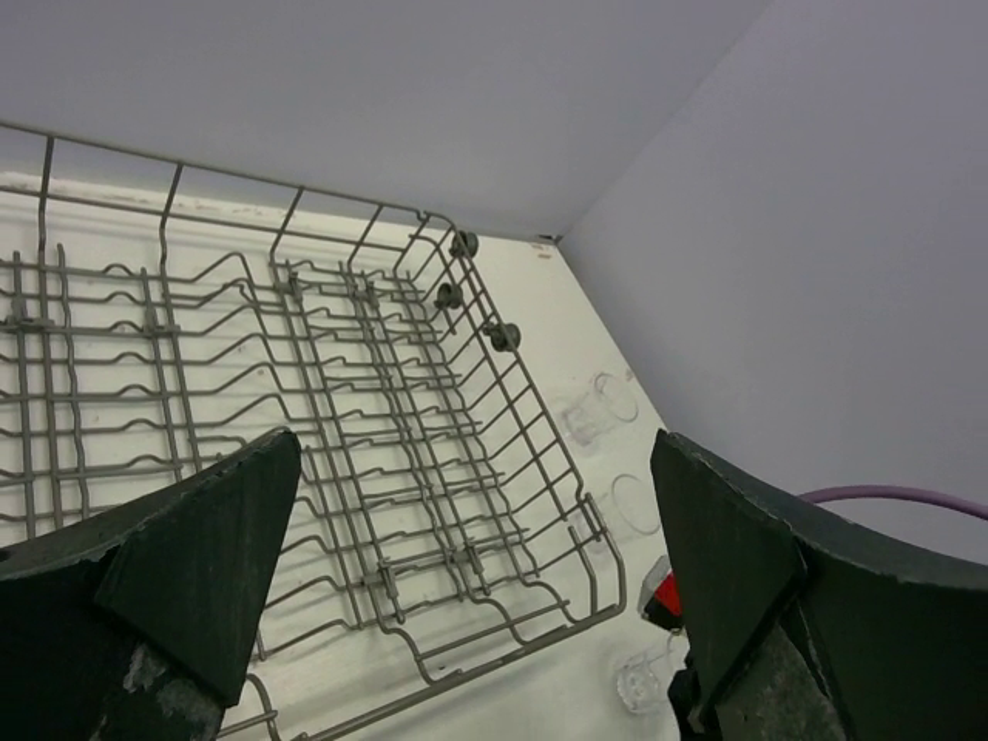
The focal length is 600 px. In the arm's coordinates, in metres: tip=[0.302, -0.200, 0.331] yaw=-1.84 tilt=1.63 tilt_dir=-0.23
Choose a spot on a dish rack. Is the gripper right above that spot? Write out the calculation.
Dish rack: pixel (196, 307)
Spot straight below the gripper: below the picture
Error right in the picture ≈ -0.104 m
Error up in the picture ≈ 0.318 m
Picture right, in the arm's axes = (cos(yaw), sin(yaw)) = (cos(-1.84), sin(-1.84)) = (-0.266, -0.964)
Picture up, in the arm's axes = (-sin(yaw), cos(yaw)) = (0.964, -0.266)
Move = error right * picture right + error up * picture up = -0.104 * (-0.266, -0.964) + 0.318 * (0.964, -0.266) = (0.334, 0.016) m
New position = tip + move = (0.302, -0.200) + (0.334, 0.016) = (0.636, -0.184) m
Length of the move = sqrt(0.334^2 + 0.016^2) = 0.334 m
Lined up (within 0.02 m)? 0.334 >= 0.02, so no
